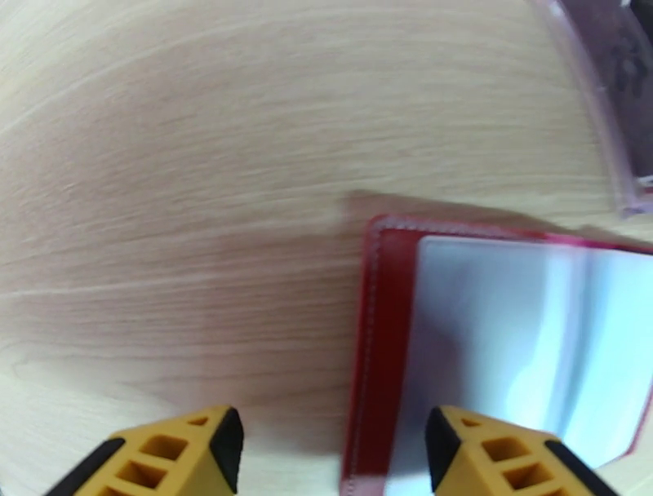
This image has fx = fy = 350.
Operator: Please say if the card holder seen at (370, 342) is on the left or right of the tool. Return JSON.
Robot: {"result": "right"}
Operator: Along the approach axis only, how far from the fingertips to the card holder seen at (370, 342), in meters? A rough figure will do. Return JSON.
Robot: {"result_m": 0.02}
Operator: image from the wrist: is it up or down to get on the card holder seen at (370, 342)
Return JSON.
Robot: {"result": "up"}
